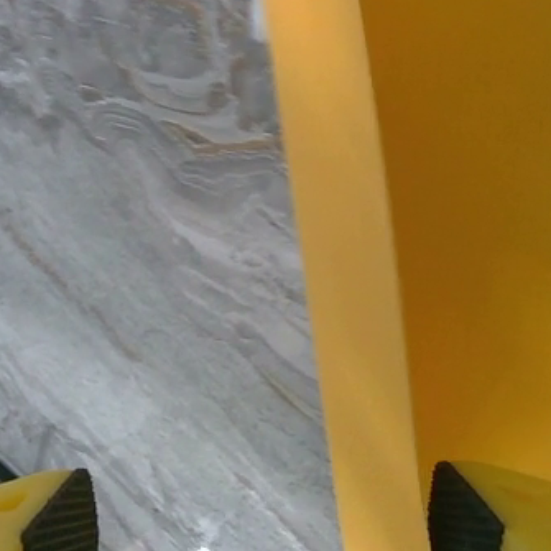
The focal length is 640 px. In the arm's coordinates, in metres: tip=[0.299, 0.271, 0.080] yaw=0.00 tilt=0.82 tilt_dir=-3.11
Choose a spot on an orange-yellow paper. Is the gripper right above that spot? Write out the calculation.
Orange-yellow paper: pixel (525, 50)
Going straight down, the gripper lands at: (492, 320)
Error right in the picture ≈ -0.002 m
Error up in the picture ≈ 0.054 m
Picture right, in the arm's axes = (cos(yaw), sin(yaw)) = (cos(0.00), sin(0.00)) = (1.000, 0.000)
Picture up, in the arm's axes = (-sin(yaw), cos(yaw)) = (0.000, 1.000)
Move = error right × picture right + error up × picture up = -0.002 × (1.000, 0.000) + 0.054 × (0.000, 1.000) = (-0.002, 0.054) m
Target = tip + move = (0.299, 0.271) + (-0.002, 0.054) = (0.297, 0.325) m
Length of the move = √((-0.002)² + 0.054²) = 0.054 m
Lined up (within 0.02 m)? 0.054 ≥ 0.02, so no
